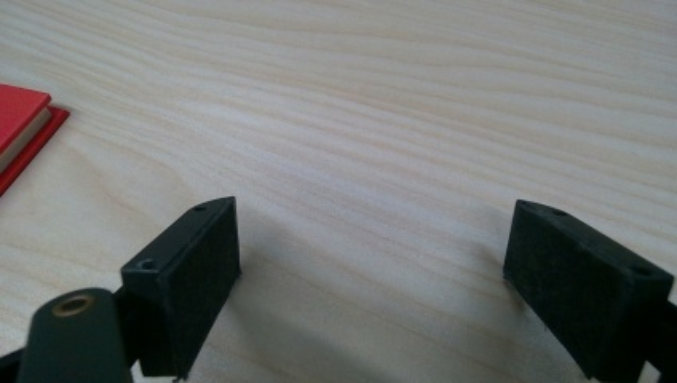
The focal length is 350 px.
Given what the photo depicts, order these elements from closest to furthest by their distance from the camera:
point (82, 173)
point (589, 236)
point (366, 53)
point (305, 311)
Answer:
point (589, 236) → point (305, 311) → point (82, 173) → point (366, 53)

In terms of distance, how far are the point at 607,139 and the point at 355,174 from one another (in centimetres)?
9.3

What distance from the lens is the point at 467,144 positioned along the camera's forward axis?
12.4 cm

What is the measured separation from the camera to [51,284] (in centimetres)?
10.0

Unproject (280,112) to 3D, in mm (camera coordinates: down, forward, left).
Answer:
(-30, 131, 22)

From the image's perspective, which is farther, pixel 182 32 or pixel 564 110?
pixel 182 32

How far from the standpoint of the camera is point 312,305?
9.7 centimetres

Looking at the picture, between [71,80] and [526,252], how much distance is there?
0.568 feet

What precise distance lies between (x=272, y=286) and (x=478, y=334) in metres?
0.06

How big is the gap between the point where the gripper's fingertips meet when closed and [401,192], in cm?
1.4

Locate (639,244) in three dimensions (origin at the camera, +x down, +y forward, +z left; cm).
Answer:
(1.6, 10.6, -9.2)

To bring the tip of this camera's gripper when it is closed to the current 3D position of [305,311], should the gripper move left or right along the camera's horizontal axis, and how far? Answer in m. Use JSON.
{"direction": "left", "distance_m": 0.018}

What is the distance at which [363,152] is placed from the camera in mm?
122

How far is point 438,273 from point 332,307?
0.105ft

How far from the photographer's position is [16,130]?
0.11 meters

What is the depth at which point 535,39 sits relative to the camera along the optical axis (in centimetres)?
15.3

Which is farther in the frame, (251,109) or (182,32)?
(182,32)

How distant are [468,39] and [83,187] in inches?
6.36

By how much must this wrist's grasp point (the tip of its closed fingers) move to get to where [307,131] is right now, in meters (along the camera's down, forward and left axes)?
(-0.028, 0.014, 0.020)

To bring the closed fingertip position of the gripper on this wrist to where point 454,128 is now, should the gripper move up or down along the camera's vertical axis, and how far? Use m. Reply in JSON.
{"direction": "up", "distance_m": 0.030}

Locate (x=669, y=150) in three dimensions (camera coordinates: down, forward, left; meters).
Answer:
(-0.014, 0.123, -0.118)

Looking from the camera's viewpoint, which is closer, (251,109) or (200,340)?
(200,340)

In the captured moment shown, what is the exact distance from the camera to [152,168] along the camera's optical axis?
0.12 metres

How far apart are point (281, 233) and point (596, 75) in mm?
141

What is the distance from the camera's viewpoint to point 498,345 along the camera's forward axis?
9.2cm

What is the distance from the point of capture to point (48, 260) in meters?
0.10

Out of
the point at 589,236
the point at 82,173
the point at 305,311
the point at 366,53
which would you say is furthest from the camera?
the point at 366,53
